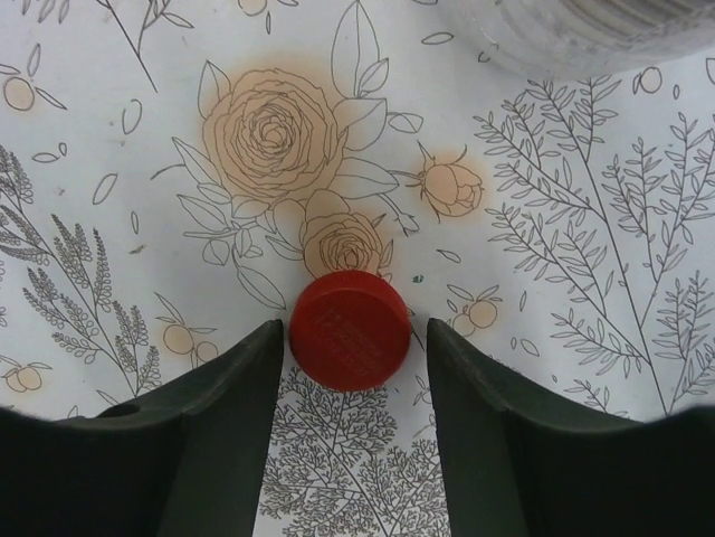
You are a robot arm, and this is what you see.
Input: Tell me whether the bottle at (x=537, y=38) is left or right of the end effector.
Output: right
Input: find the forward offset of the bottle at (x=537, y=38) from the fingertips along the approach axis
(Unit: inches) Just the number.
Output: 2.0
Input: How far is the red cap at (x=351, y=329) from where the fingertips are? (Unit: inches) Just the number.
Output: 0.6
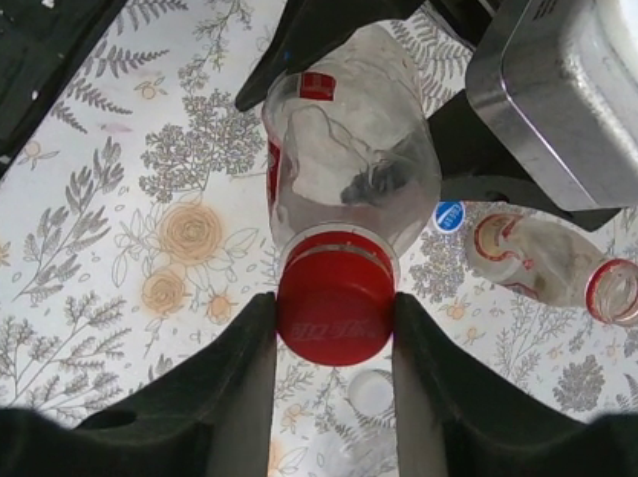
Input: Tell me whether the bottle at (x=527, y=254) is left or right of the end effector.
Output: right
Input: find the forward offset of the bottle at (x=527, y=254) from the fingertips along the approach axis
(Unit: inches) Just the number.
Output: 7.0
Input: How far is the red cap at (x=335, y=292) from where the fingertips are? (Unit: inches) Just the number.
Output: 0.6
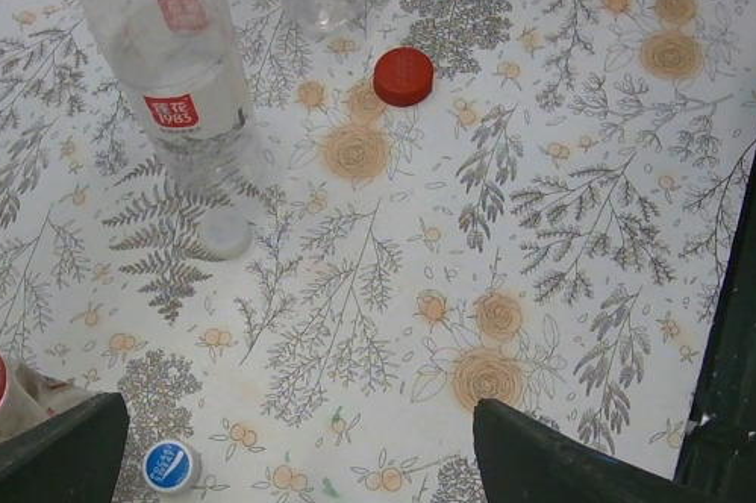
Input: Tell me whether the red cap at (x=403, y=68) is left or right of the end effector.
Output: right
Input: find the forward offset of the red cap at (x=403, y=68) from the fingertips along the approach axis
(Unit: inches) Just the number.
Output: 12.1
Input: How far is the bottle at (x=161, y=26) from where the fingertips are? (Unit: inches) Just the number.
Output: 8.0
